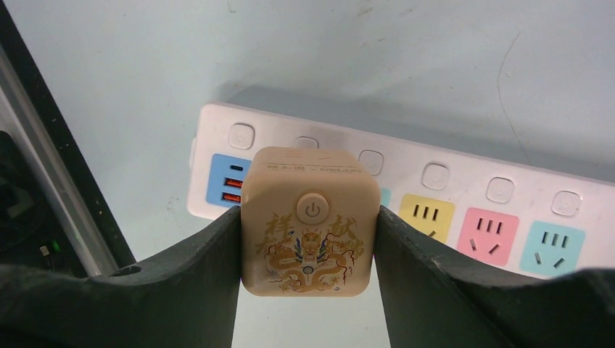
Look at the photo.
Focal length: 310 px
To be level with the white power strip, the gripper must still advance 2.2 cm.
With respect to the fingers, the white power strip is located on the right.
